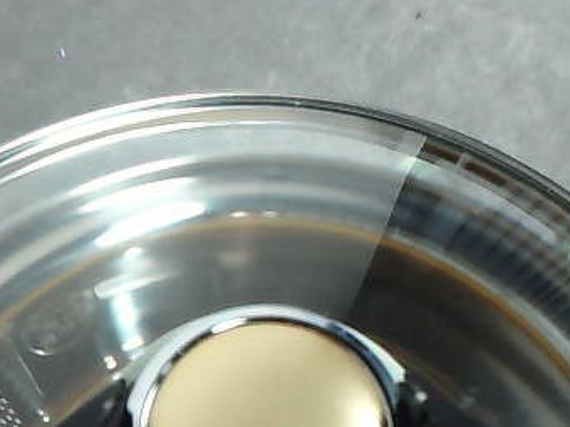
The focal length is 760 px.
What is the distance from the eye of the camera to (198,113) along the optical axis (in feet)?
0.710

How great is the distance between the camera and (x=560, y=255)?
0.641 ft

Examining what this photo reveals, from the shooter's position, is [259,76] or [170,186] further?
[259,76]

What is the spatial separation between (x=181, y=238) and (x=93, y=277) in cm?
2.7

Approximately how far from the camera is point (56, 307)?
0.209m

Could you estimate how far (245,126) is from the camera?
0.217 metres

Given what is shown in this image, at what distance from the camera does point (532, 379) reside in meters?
0.198

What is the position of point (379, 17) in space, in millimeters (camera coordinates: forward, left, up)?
(494, -60, 125)

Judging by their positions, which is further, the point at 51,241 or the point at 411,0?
the point at 411,0

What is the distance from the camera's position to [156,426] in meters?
0.112

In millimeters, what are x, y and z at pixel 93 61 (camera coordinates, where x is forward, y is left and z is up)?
(465, 117, 93)

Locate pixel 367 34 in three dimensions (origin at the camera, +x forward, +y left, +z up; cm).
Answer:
(48.6, -5.2, 11.2)

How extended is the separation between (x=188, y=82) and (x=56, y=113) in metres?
0.079

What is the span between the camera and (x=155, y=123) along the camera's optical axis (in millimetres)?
215

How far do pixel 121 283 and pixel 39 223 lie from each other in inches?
1.10

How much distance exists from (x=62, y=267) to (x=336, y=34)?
0.317 metres

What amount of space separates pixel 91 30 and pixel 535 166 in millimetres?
279

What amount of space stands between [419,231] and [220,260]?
0.057 meters

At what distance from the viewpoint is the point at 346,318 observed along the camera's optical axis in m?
0.215

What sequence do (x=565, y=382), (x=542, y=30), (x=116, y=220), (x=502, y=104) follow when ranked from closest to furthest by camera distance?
1. (x=565, y=382)
2. (x=116, y=220)
3. (x=502, y=104)
4. (x=542, y=30)

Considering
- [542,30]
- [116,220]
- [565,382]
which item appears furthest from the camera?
[542,30]

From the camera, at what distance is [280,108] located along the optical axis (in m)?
0.217

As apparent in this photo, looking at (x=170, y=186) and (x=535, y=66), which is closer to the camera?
(x=170, y=186)
